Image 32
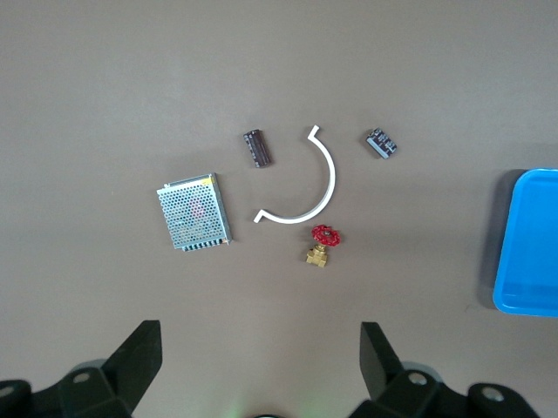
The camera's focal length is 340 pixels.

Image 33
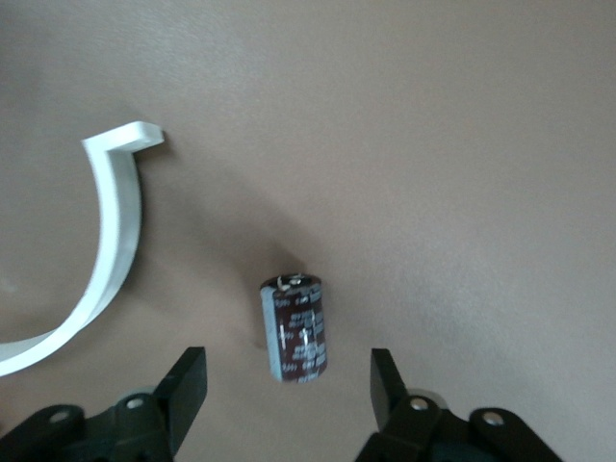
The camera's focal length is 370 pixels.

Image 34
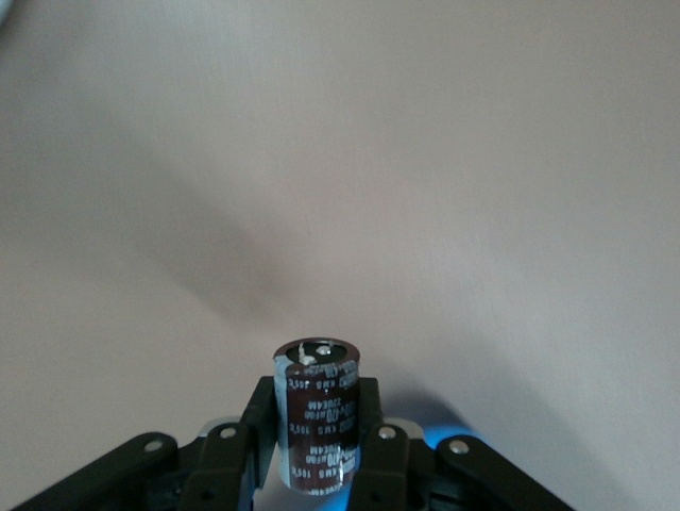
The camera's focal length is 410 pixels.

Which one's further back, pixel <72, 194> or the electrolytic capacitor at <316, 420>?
Pixel <72, 194> is further.
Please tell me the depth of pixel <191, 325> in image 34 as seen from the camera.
Roughly 23 centimetres from the viewpoint.
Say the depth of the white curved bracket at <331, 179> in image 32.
Somewhere near 59 centimetres.
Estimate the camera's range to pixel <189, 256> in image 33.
19 centimetres or so.
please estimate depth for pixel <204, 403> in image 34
Somewhere near 24 centimetres.
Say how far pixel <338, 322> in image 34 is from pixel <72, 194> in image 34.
Roughly 16 centimetres.
